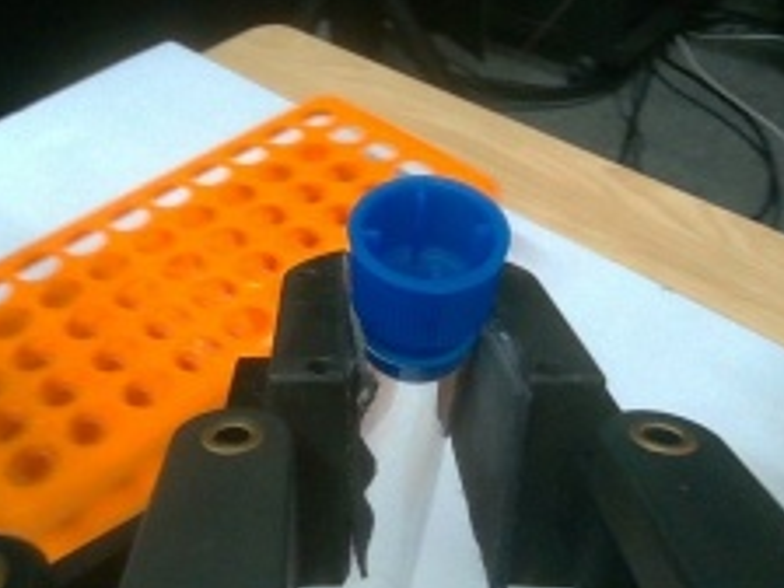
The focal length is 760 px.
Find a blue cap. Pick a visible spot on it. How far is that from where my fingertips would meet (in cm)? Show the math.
Where the fingertips would meet: at (387, 323), depth ~ 11.2 cm
Blue cap: at (428, 229), depth ~ 7.2 cm
Forward = object depth - fingertip depth = 7.2 - 11.2 = -4.0 cm
Right of the fingertips ~ 0.1 cm
Down from the fingertips ~ -1.1 cm
Total distance = sqrt(forward**2 + right**2 + down**2) = sqrt((-4.0)**2 + 0.1**2 + (-1.1)**2) = 4.1 cm
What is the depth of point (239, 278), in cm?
30.7
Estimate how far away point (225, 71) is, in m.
0.531
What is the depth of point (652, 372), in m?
0.316
